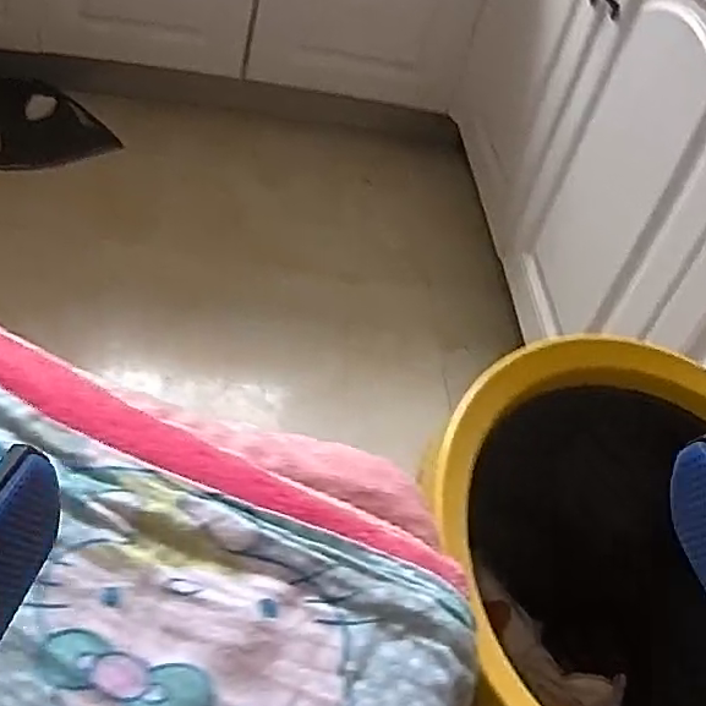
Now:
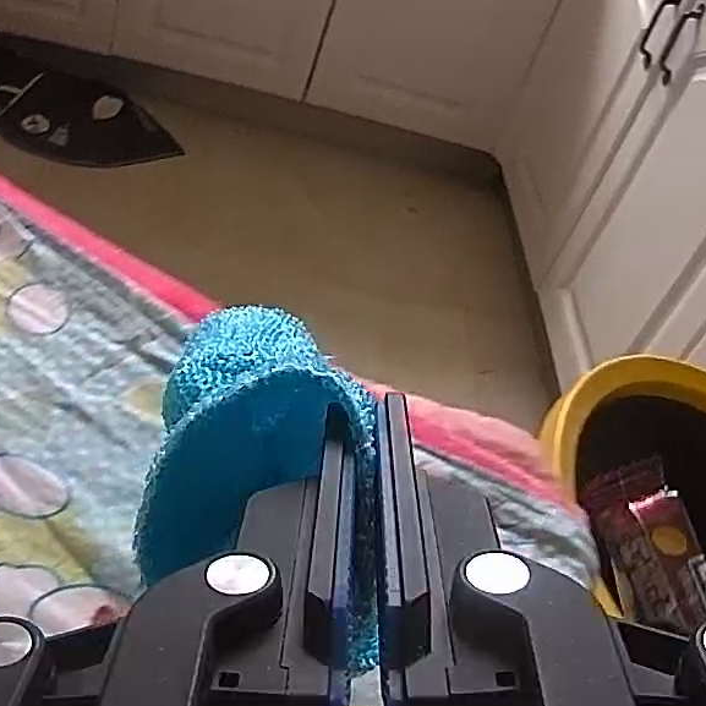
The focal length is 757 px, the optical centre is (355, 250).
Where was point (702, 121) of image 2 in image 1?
[658, 59]
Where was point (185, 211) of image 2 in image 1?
[123, 206]
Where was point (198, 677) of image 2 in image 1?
on the gripper
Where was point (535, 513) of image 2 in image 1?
[376, 580]
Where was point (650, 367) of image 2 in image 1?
[584, 351]
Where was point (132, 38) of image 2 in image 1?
[59, 32]
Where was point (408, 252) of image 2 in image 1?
[363, 227]
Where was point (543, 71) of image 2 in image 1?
[492, 21]
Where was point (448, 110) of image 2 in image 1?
[396, 73]
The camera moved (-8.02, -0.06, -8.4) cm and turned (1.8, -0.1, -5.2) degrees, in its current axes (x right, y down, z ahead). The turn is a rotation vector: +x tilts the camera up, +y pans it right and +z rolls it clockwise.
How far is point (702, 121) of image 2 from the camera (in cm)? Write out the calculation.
Same point in image 1: (658, 59)
Lens distortion: too large to triangulate
Estimated depth ~ 86.0 cm
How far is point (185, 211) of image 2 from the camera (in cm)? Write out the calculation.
Same point in image 1: (123, 206)
Lens distortion: too large to triangulate
Estimated depth ~ 130.9 cm
